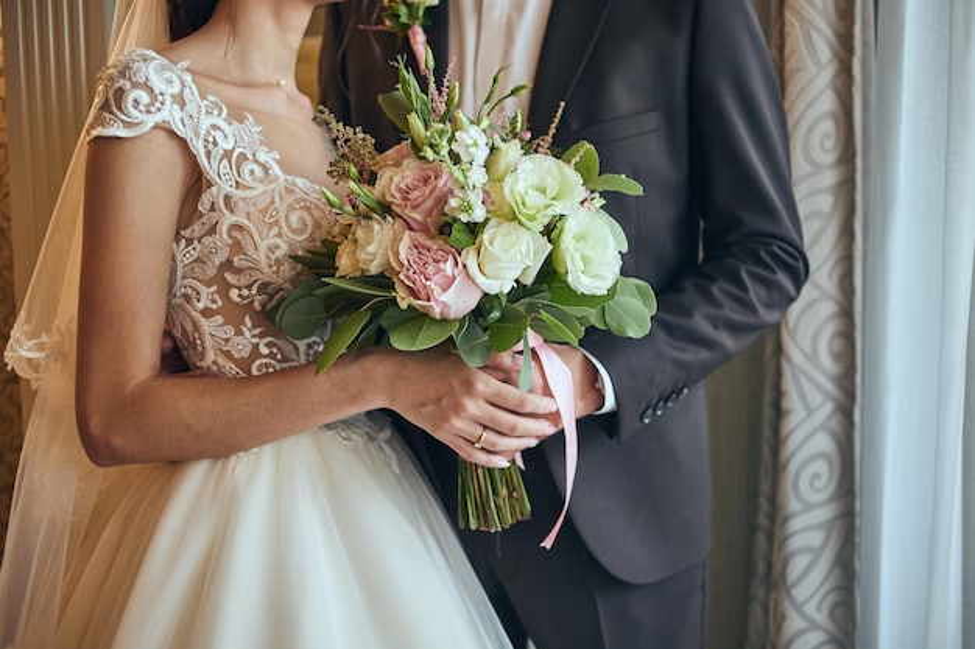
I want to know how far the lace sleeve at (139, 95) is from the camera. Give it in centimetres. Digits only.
128.8
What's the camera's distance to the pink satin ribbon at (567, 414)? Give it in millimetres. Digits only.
1273
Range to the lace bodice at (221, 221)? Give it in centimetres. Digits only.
132.7
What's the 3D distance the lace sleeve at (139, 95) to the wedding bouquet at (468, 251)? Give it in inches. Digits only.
13.9
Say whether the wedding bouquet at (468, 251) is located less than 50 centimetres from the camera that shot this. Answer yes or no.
no
